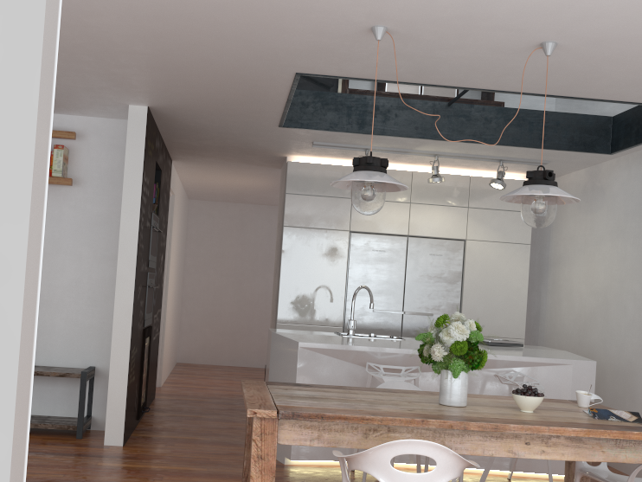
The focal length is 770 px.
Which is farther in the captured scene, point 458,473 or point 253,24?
point 253,24

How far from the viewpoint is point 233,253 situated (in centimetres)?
1175

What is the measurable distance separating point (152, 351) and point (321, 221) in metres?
2.05

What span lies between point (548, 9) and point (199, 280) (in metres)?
8.88

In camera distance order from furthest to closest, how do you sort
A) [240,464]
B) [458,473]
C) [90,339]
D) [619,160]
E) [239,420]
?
[239,420] → [619,160] → [90,339] → [240,464] → [458,473]

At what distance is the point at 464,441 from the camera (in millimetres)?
3223

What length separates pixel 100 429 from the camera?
5993mm

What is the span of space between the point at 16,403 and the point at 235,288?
10563mm

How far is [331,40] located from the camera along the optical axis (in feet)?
13.0

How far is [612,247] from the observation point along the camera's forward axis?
648 centimetres

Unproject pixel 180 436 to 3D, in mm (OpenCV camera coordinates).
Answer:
(-1120, 1559, 6006)

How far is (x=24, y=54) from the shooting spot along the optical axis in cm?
123

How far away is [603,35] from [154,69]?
8.27ft

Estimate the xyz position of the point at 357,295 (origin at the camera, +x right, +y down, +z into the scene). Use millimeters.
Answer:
(347, 519, 7305)

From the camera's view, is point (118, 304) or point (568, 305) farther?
point (568, 305)

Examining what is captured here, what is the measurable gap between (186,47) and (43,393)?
10.6 ft

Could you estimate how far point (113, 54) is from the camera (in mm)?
4408

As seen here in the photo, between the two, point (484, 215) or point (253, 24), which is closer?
point (253, 24)

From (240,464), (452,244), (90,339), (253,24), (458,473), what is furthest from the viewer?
(452,244)

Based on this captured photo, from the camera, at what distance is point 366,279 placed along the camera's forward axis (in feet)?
24.0

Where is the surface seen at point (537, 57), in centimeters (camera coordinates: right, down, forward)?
(111, -94, 406)

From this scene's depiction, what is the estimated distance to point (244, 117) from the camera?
5827 mm

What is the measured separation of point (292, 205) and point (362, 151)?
852mm
